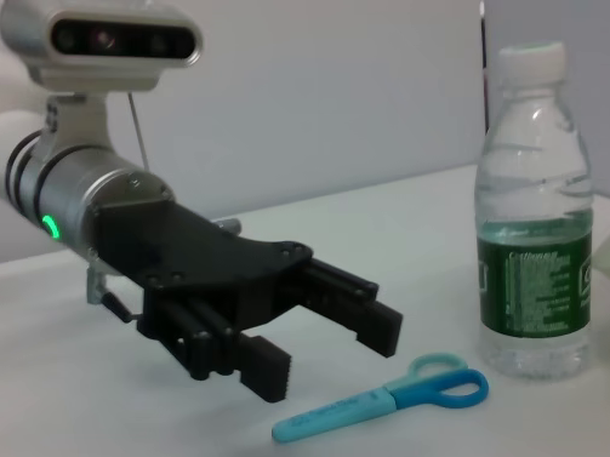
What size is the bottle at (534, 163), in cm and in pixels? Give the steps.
Actual span ≈ 17.3 cm
Edges: (534, 46), (534, 377)
Span in the image = 377 − 46 = 331 px
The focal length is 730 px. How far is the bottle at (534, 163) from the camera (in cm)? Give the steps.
Depth = focal length × actual span / span in the image = 730 × 17.3 / 331 = 38.2 cm
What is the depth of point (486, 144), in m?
0.38
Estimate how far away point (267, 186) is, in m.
0.84
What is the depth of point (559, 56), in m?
0.35
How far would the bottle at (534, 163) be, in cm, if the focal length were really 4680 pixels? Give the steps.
Depth = focal length × actual span / span in the image = 4680 × 17.3 / 331 = 244.6 cm
